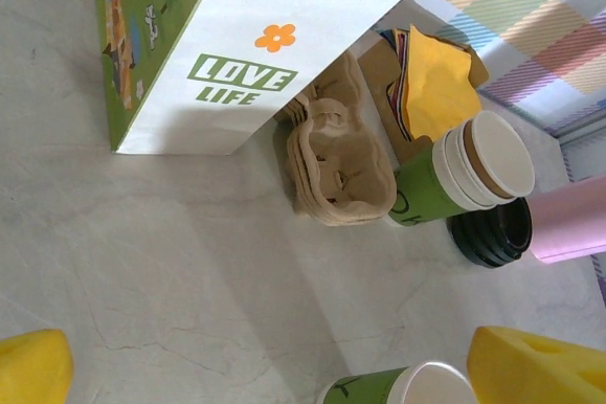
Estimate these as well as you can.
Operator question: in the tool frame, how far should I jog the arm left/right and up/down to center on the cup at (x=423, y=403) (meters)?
Move 0.124 meters to the right and 0.215 meters down.

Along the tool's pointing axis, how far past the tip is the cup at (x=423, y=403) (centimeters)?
14.8 centimeters ahead.

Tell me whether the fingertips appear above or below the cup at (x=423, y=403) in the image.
The fingertips appear above the cup at (x=423, y=403) in the image.

